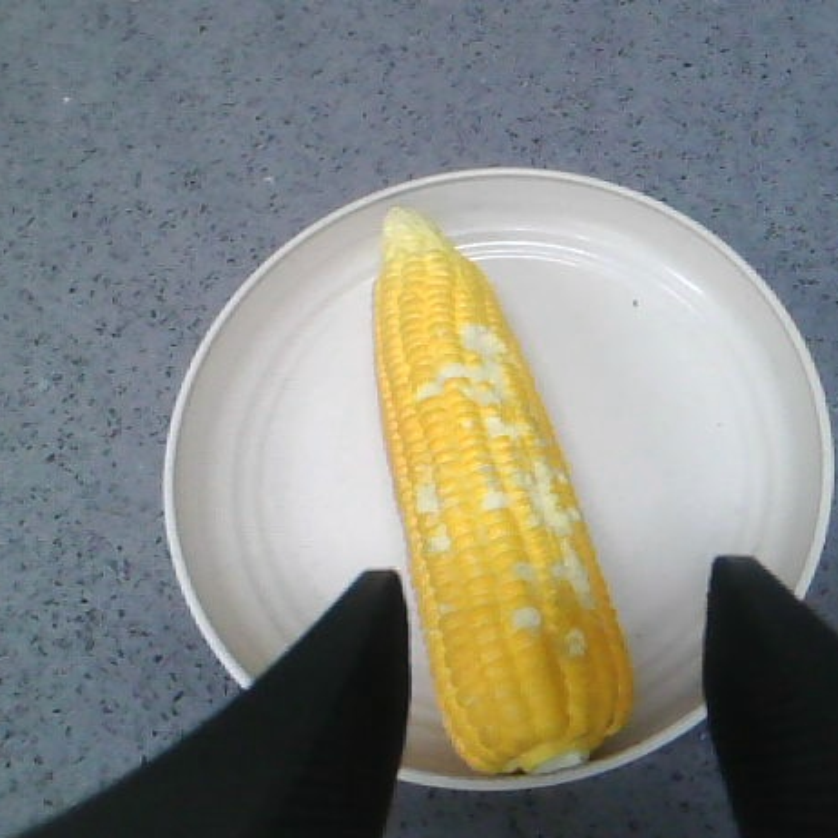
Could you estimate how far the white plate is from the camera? approx. 0.288 m
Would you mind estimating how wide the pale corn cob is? approx. 0.044 m
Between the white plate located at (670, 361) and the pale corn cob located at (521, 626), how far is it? approx. 0.114 m
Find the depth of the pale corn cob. approx. 0.205 m
